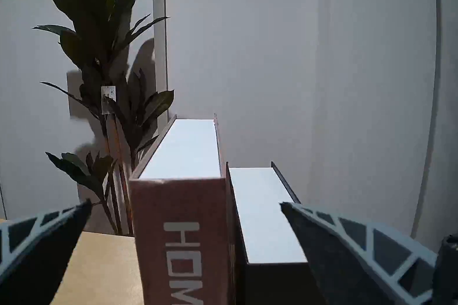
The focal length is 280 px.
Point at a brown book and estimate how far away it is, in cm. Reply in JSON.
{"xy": [179, 182], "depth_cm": 11.3}
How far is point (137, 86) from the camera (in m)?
1.296
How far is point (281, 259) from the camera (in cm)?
13.5
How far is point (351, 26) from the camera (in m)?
1.168
